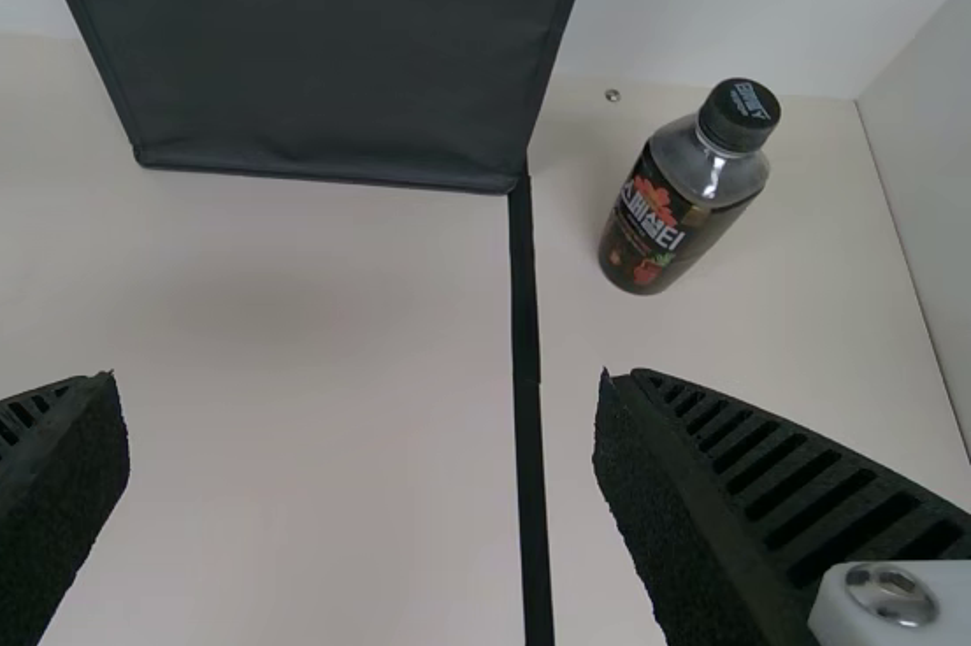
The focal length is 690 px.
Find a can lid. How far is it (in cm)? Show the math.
Pixel: (738, 118)
Edges: (718, 146), (759, 85)
Size in pixels = √((759 − 718)² + (146 − 85)²) = 73 px
Real size ≈ 4.0 cm
Distance from the camera = focal length × real size ÷ size in pixels = 690 × 4.0 ÷ 73 = 37.8 cm
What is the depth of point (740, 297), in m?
0.512
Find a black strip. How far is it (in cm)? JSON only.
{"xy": [524, 290], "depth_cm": 50.2}
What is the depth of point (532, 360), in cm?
47.9
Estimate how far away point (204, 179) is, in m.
0.524
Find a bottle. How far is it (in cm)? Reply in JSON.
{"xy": [699, 171], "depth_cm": 39.5}
